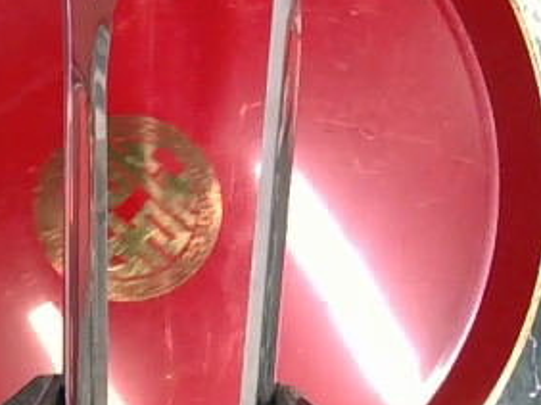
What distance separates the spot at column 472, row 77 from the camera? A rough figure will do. approx. 29 cm
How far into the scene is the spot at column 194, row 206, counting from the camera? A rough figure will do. approx. 29 cm
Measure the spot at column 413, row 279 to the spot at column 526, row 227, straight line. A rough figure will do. approx. 4 cm
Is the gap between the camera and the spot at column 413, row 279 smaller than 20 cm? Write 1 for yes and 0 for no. 0
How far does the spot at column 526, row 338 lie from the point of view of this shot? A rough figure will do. approx. 27 cm
